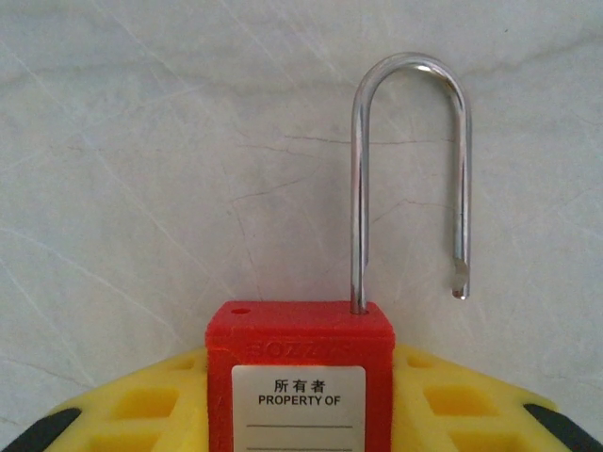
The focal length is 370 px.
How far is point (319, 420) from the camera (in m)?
0.073
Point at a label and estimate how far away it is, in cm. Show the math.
Position in the image: (299, 414)
Endpoints: (233, 408), (365, 408)
Apparent size = 365 - 233 = 132 px
Physical size: about 2.6 cm
Depth = focal length * physical size / apparent size = 370 * 2.6 / 132 = 7.3 cm
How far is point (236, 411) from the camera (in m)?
0.073
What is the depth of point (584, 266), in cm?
9.2
